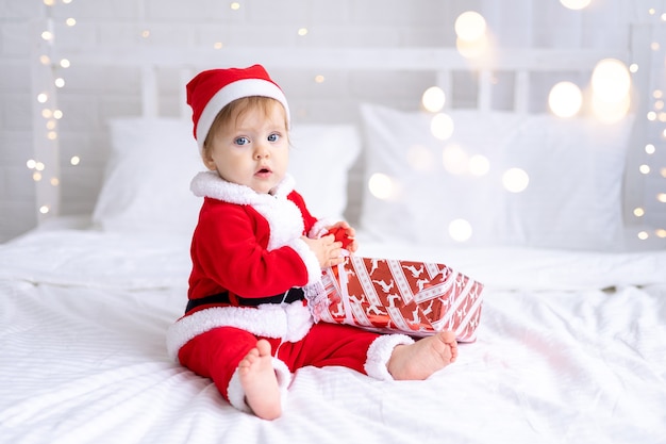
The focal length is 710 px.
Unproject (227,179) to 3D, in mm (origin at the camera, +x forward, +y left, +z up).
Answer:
(1062, 158, 64)

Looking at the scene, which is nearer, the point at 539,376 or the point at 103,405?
the point at 103,405

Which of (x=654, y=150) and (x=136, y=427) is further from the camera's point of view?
(x=654, y=150)

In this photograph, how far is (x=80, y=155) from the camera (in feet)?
7.85

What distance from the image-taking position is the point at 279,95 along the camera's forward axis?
110 centimetres

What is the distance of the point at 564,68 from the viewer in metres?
2.11

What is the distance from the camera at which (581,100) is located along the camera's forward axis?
2.16 metres

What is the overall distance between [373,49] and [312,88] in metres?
0.27

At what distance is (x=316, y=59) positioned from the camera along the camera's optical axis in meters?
2.12

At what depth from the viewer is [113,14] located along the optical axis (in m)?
2.32

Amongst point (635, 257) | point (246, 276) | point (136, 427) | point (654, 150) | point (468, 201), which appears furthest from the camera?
point (654, 150)

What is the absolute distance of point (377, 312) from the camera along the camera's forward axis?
42.8 inches

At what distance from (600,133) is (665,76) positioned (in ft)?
1.39

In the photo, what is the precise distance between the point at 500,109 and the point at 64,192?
148cm

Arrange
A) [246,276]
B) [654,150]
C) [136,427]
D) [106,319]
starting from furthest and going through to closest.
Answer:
[654,150] > [106,319] > [246,276] > [136,427]

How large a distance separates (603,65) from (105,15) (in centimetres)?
158

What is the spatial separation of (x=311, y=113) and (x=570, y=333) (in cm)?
136

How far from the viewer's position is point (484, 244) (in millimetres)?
1872

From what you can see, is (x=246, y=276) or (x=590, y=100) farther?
(x=590, y=100)

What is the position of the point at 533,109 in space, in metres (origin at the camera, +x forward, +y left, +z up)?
(2.23, -0.63, 0.35)

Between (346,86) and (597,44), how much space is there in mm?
789

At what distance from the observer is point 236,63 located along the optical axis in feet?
6.89

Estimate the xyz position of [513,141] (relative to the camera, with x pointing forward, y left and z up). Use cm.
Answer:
(196, -50, 22)
